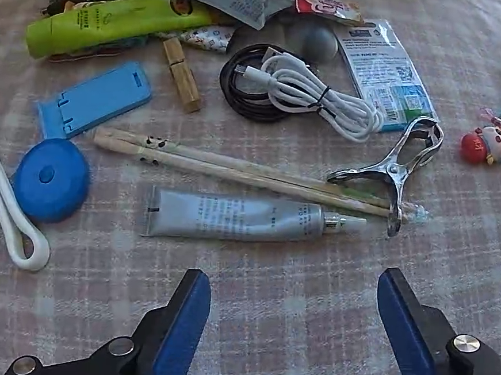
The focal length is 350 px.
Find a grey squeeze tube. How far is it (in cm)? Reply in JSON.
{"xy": [237, 217], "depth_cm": 17.4}
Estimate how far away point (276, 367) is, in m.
0.154
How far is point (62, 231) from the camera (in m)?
0.158
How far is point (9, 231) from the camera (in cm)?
13.7
